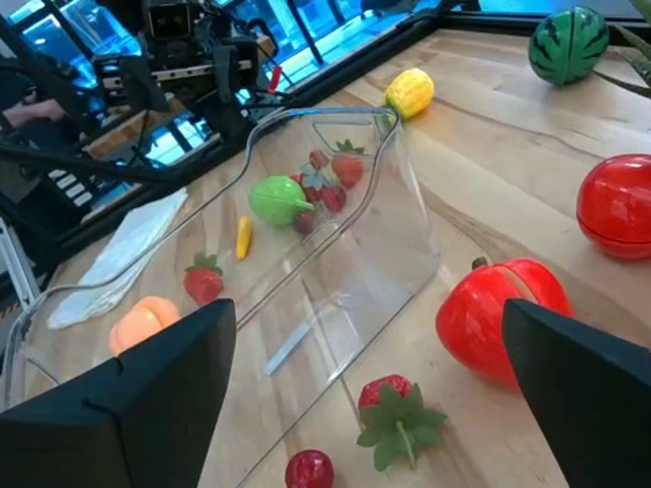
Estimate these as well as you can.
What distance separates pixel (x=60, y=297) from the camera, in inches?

23.6 inches, roughly.

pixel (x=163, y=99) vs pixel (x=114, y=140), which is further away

I'd go with pixel (x=114, y=140).

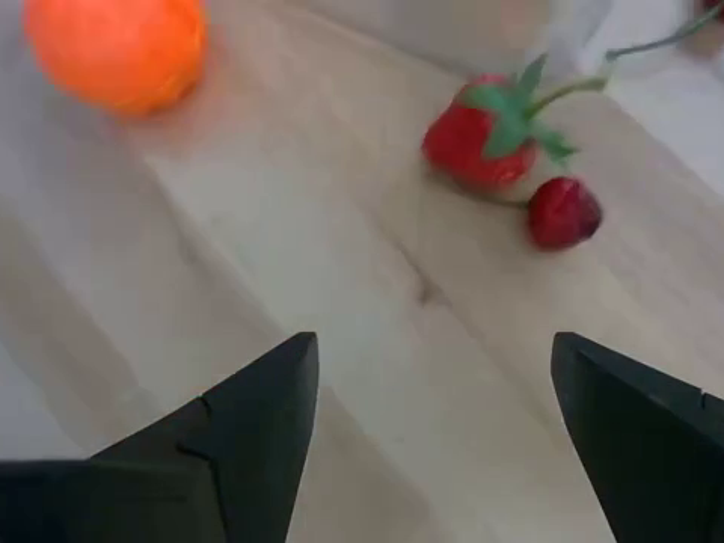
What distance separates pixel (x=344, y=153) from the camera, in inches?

6.5 inches, roughly.

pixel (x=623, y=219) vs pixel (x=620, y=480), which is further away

I'd go with pixel (x=623, y=219).

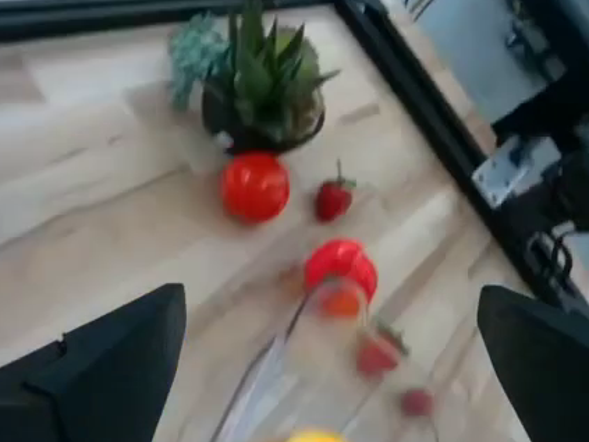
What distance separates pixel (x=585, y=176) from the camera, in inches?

18.0 inches, roughly.

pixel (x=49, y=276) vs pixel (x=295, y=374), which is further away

I'd go with pixel (x=295, y=374).

